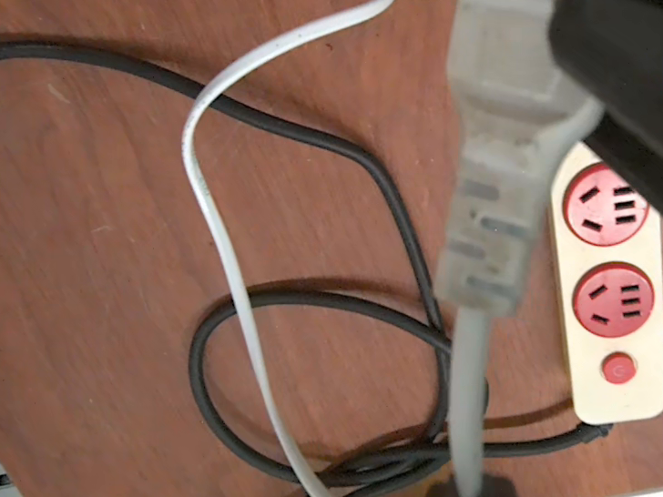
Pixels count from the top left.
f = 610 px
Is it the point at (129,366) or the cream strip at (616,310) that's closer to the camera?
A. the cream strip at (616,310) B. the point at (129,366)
A. the cream strip at (616,310)

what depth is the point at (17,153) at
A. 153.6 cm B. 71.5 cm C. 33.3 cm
C. 33.3 cm

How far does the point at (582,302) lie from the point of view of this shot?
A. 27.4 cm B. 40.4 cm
A. 27.4 cm

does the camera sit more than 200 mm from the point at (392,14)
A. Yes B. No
A. Yes

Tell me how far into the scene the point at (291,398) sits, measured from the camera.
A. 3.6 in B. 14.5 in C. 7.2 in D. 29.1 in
B. 14.5 in

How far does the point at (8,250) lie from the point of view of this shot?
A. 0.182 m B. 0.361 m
B. 0.361 m

